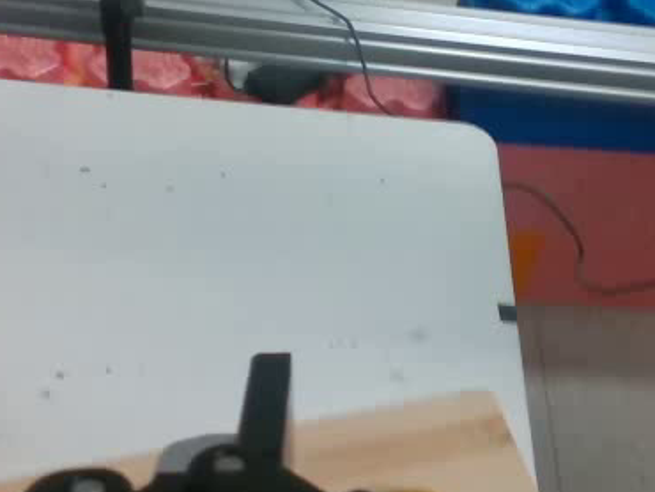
From where the camera sits, does the point at 641,299 lie nearer than the point at 45,273? Yes or no?
no

Report the depth value at the point at 565,123. A rough figure will do.
about 125 cm

Between the point at 45,273 and the point at 434,158, what's the distance? A rough figure will do.
about 33 cm

